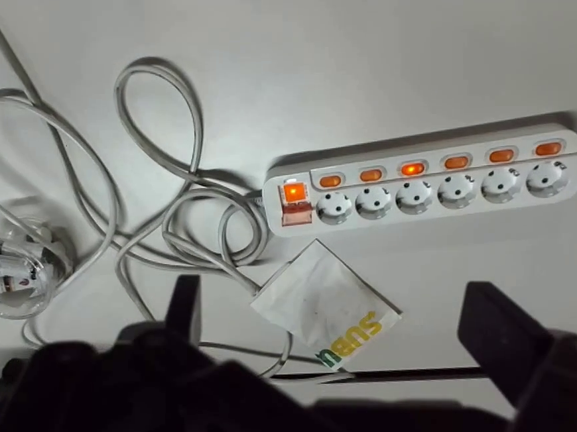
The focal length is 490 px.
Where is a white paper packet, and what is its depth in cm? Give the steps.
Position in the image: (322, 298)
Edges: (280, 269), (366, 344)
Span in pixels = √((366 − 280)² + (344 − 269)²) = 114 px
Actual span ≈ 15.5 cm
Depth = focal length × actual span ÷ span in pixels = 490 × 15.5 ÷ 114 = 66.6 cm
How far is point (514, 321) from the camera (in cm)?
13.1
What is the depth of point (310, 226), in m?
0.54
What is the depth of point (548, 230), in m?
0.55
